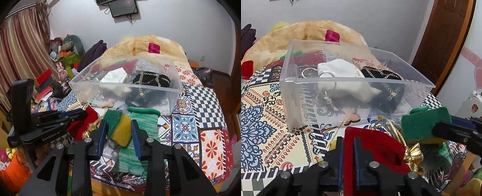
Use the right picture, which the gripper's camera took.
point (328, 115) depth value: 15.4 cm.
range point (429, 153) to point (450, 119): 5.7 cm.
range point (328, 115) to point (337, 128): 2.4 cm.
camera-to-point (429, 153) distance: 14.0 cm.
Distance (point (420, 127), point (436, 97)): 137.2 cm.
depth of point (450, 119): 11.5 cm.
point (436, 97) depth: 124.4 cm.
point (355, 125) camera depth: 18.0 cm.
